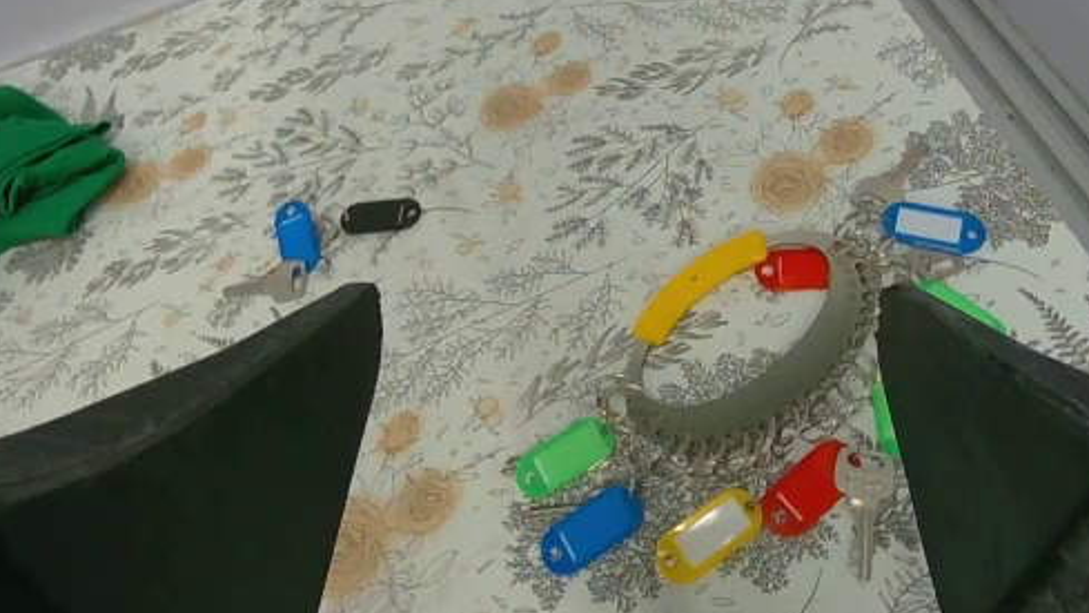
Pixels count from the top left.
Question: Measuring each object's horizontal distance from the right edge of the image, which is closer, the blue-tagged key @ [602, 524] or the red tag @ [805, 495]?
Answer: the red tag

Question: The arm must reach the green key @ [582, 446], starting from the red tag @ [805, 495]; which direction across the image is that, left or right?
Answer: left

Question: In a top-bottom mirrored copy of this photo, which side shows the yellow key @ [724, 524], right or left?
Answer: right

